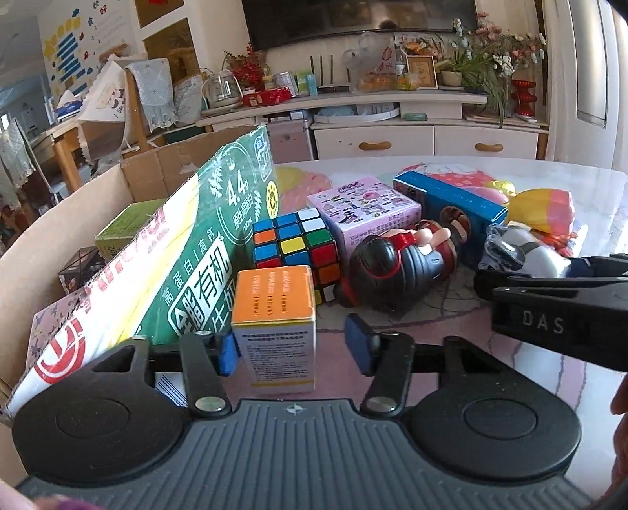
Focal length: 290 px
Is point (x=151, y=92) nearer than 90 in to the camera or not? yes
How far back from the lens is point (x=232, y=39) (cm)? about 125.8 cm
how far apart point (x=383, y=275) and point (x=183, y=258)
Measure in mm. about 99 mm
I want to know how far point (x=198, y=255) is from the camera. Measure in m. about 0.147 m
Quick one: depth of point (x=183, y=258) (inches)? about 5.3 in
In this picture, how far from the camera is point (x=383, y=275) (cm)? about 14.0 cm
